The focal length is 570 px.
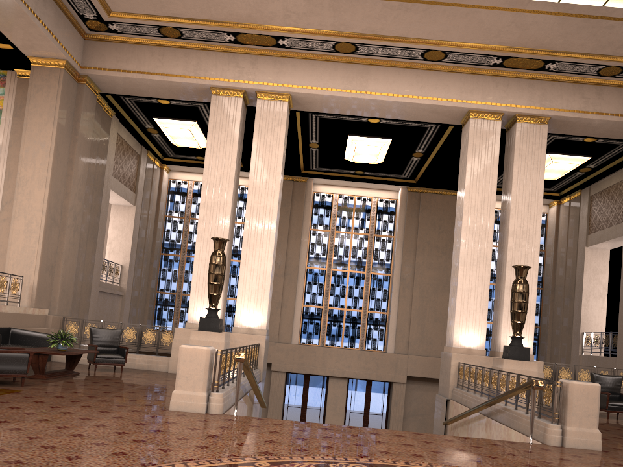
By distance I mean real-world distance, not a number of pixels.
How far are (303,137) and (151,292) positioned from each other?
7.55 metres

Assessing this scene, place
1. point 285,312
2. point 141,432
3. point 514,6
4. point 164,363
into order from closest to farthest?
point 141,432 < point 514,6 < point 164,363 < point 285,312

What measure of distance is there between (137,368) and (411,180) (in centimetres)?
1126

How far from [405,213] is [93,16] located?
36.7ft

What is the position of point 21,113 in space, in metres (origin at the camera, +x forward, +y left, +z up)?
(13.13, 6.47, 2.65)

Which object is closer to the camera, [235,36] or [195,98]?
[235,36]

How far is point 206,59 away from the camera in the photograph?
13131 millimetres

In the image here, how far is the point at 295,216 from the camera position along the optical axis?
64.2ft

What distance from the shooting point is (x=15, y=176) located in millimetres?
12883

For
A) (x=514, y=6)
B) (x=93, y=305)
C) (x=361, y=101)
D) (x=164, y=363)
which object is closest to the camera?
(x=514, y=6)

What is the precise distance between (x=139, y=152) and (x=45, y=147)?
18.6 ft

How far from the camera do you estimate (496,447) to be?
627 centimetres

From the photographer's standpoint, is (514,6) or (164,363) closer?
(514,6)

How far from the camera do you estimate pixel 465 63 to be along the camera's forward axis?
1288cm

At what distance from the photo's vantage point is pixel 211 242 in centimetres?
1260

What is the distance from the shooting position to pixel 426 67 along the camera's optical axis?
13.1 metres

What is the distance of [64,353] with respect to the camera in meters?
8.81

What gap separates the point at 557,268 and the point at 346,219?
23.9 feet

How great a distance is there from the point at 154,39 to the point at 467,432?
10548mm

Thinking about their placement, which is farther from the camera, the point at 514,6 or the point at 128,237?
the point at 128,237

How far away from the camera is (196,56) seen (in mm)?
13148

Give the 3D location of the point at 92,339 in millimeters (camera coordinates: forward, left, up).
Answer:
(11091, 4304, -2082)

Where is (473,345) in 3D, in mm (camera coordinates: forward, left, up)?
(12168, -3503, -2417)
